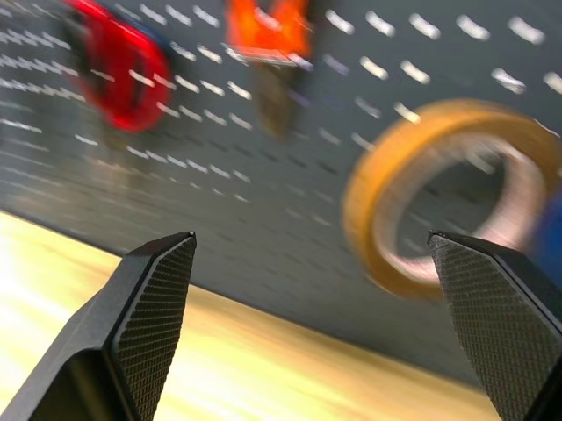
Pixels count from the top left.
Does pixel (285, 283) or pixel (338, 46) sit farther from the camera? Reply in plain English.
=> Pixel (285, 283), it's more distant.
